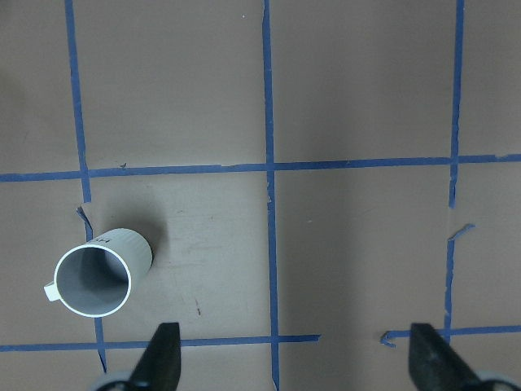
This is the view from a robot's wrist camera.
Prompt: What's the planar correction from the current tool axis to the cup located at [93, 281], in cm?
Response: Left: 22.5 cm, then down: 8.1 cm

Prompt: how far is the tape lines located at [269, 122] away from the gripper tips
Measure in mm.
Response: About 350 mm

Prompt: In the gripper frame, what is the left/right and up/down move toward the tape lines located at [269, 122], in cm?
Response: Left: 0.7 cm, then up: 11.5 cm

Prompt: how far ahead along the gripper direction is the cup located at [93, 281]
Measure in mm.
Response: About 298 mm

